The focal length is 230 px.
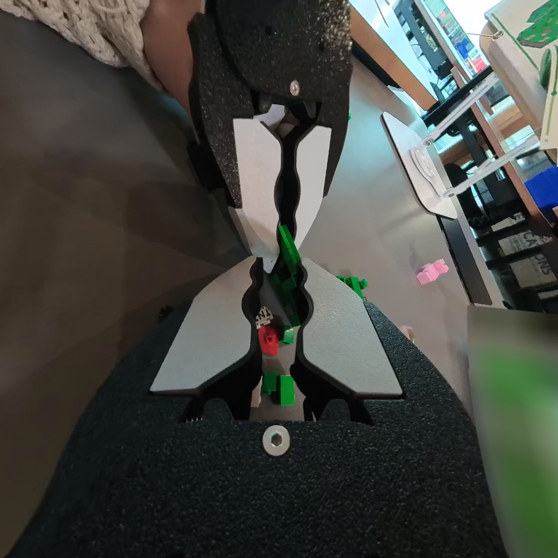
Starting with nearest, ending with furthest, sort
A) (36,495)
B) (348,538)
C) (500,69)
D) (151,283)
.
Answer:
(348,538)
(36,495)
(151,283)
(500,69)

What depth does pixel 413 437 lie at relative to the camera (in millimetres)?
54

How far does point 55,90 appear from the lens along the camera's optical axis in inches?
5.29

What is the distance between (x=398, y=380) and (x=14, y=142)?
19.6 centimetres

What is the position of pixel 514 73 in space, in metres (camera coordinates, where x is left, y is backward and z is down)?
(-0.339, -0.337, -0.296)

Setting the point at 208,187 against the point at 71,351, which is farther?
the point at 208,187

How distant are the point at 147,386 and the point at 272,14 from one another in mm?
144

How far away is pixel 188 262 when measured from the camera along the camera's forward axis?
14.2 centimetres

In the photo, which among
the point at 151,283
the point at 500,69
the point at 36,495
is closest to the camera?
the point at 36,495

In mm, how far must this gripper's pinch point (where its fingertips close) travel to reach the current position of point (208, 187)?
63

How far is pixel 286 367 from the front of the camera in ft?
0.510

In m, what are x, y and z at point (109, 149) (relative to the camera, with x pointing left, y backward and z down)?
(0.101, -0.140, -0.077)

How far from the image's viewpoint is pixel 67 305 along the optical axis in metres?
0.105

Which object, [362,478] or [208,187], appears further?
[208,187]

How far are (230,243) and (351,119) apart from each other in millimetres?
331

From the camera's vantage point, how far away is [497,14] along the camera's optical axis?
0.377 metres

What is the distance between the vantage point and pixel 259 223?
136 mm

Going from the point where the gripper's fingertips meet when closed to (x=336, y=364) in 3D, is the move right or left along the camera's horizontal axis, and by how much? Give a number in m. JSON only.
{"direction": "right", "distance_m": 0.017}

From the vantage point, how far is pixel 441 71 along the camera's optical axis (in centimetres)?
175.5

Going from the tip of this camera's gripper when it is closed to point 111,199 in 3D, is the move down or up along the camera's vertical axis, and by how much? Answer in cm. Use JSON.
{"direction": "up", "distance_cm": 3.4}

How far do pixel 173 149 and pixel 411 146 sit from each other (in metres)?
0.500

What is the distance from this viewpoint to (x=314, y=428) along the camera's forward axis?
0.052 m

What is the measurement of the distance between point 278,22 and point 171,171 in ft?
0.329

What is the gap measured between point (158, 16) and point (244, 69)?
0.209ft

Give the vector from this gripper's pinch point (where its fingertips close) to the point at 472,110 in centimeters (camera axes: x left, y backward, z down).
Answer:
(-125.1, -137.1, -108.3)

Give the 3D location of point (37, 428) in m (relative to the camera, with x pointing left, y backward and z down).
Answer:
(0.091, -0.088, 0.056)
